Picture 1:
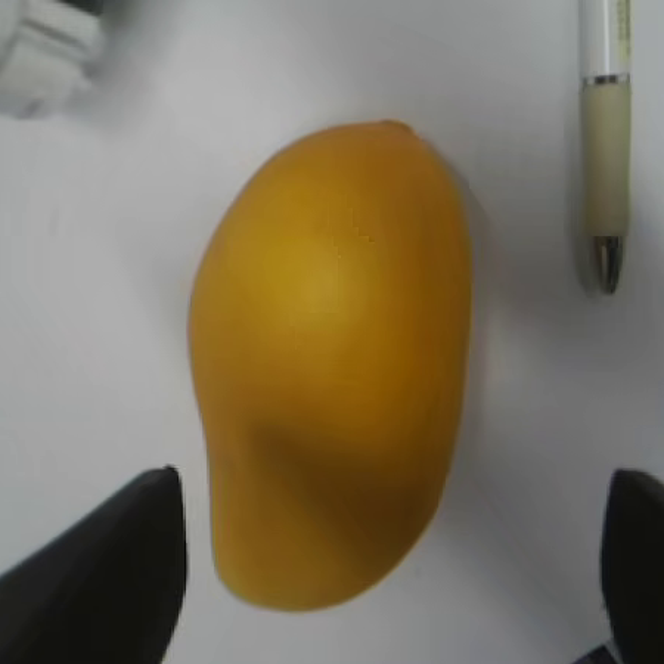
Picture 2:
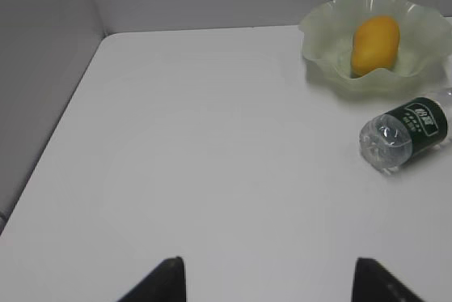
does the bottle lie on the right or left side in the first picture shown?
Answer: left
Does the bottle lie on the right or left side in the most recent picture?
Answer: right
